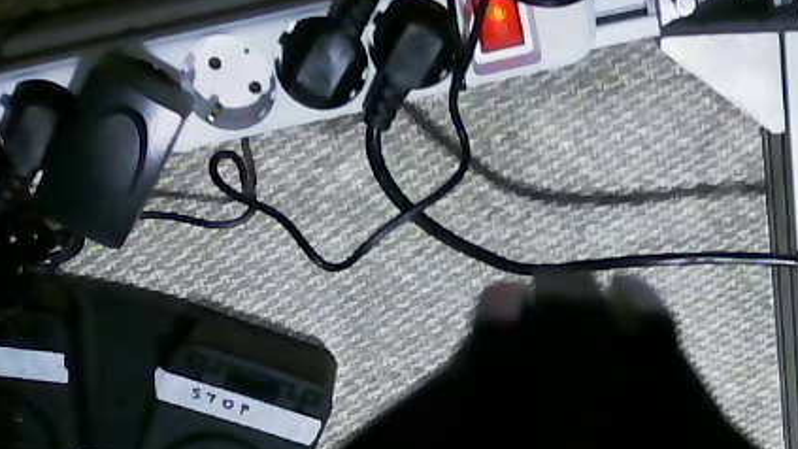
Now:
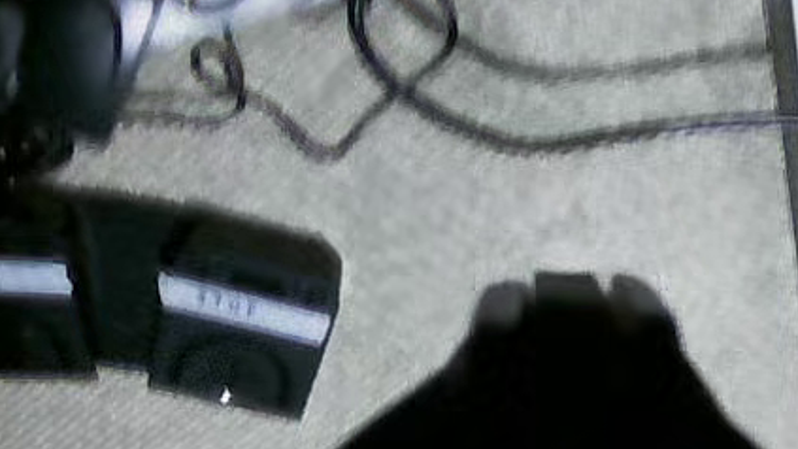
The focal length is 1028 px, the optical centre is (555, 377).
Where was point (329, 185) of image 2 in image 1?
[330, 292]
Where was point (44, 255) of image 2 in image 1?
[44, 344]
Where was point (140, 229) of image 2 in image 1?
[141, 320]
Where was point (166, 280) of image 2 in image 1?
[163, 373]
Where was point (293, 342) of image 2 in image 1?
[282, 442]
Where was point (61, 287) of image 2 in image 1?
[57, 375]
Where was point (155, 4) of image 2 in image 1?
[183, 113]
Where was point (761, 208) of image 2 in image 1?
[749, 339]
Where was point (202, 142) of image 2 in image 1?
[211, 243]
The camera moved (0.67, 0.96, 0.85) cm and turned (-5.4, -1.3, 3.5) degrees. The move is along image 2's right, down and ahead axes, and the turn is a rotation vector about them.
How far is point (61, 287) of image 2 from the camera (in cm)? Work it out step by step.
In image 1: (57, 375)
Lens distortion: small
Corrected for the turn = (57, 375) rotated by (5.4, 1.3, -3.5) degrees = (82, 308)
Disparity in x = 82 - 61 = 21 px
Pixels from centre = 82 - 555 = -473 px
Depth = (focal length * move right - pixels from centre * move ahead) / disparity = (1028 * 0.67 - (-473) * 0.85) / 21 = (688.76 - (-402.05)) / 21 = 1090.81 / 21 = 51.9 cm
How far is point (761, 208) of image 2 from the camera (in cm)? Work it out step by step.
In image 1: (749, 339)
Lens distortion: small
Corrected for the turn = (749, 339) rotated by (5.4, 1.3, -3.5) degrees = (769, 228)
Disparity in y = 228 - 208 = 20 px
Pixels from centre = 228 - 377 = -149 px
Depth = (focal length * move down - pixels from centre * move ahead) / disparity = (1028 * 0.96 - (-149) * 0.85) / 20 = (986.88 - (-126.65)) / 20 = 1113.53 / 20 = 55.7 cm
